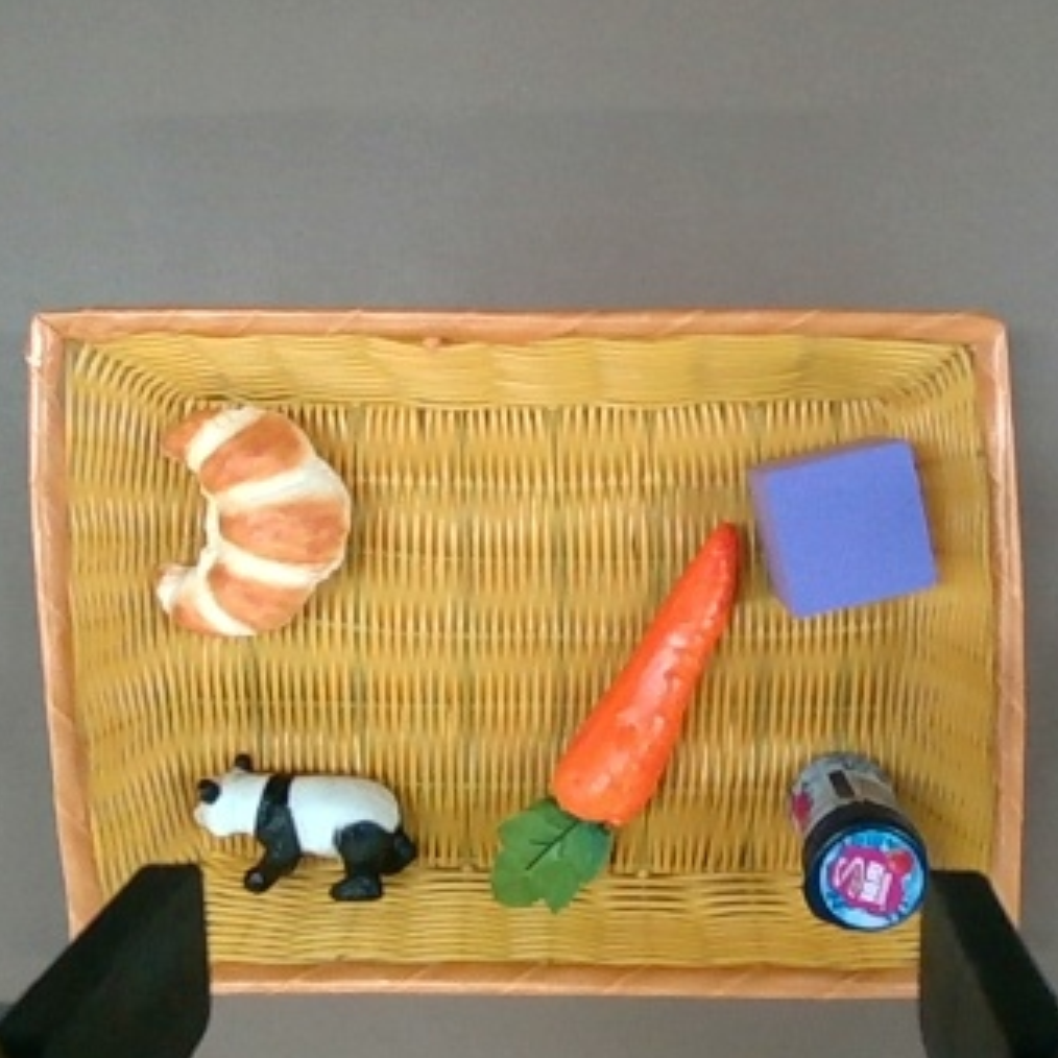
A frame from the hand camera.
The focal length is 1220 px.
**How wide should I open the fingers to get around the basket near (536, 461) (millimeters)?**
278 mm

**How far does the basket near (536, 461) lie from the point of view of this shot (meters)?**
0.549 m

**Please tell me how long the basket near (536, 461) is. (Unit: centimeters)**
39.6 cm

